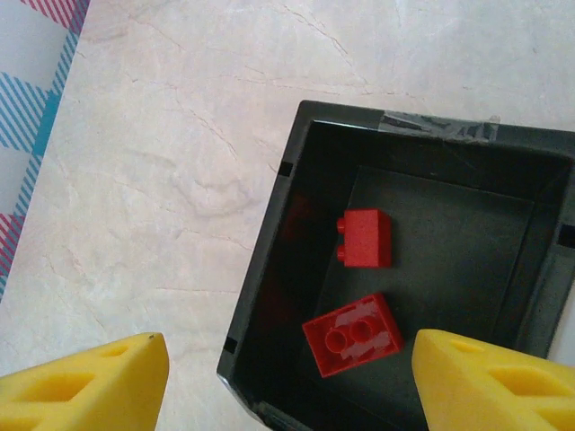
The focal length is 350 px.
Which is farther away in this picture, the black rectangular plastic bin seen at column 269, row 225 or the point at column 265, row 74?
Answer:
the point at column 265, row 74
